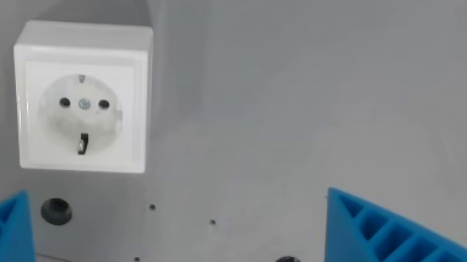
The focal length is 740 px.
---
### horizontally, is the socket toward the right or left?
Left.

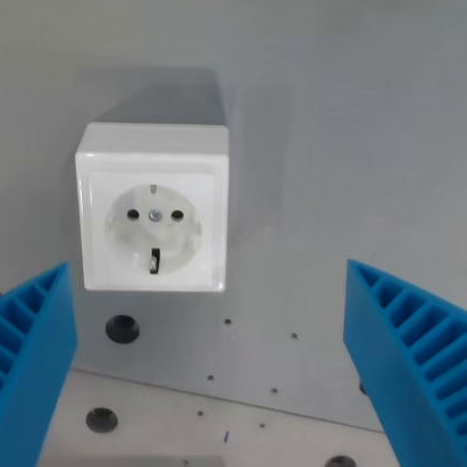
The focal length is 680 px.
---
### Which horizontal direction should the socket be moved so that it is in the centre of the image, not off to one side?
Right.

